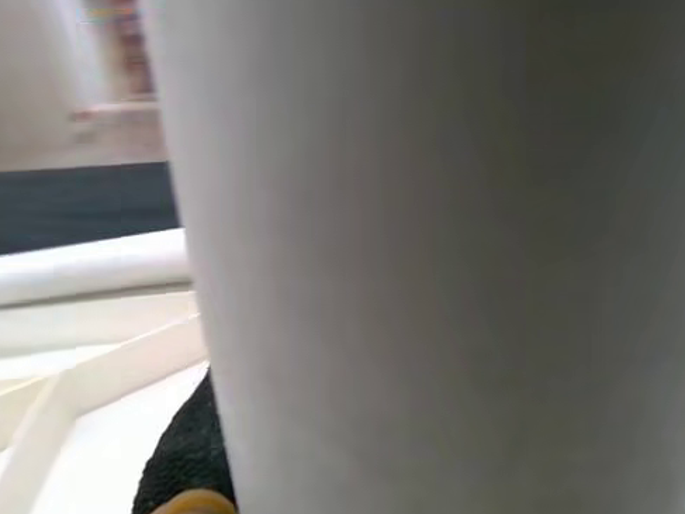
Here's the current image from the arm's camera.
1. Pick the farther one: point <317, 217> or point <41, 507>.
Point <41, 507>
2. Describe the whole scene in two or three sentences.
A smooth, plain grey surface very close to the camera blocks most of the view. To the left of it are bright white bars or beams, a dark band and a blurry pale background with a patch of reddish brown. At the bottom, a dark, rough-textured thing with a rounded orange-yellow part peeks out from behind the grey surface.
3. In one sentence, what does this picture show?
It shows a blurry close-up of a smooth grey surface that hides most of the view, with white beams and a dark band visible on the left.
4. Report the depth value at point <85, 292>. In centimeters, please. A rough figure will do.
33 cm
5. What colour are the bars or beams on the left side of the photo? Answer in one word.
White
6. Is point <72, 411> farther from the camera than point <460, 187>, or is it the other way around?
Point <72, 411>
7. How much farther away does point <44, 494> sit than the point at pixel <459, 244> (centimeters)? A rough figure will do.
21 cm
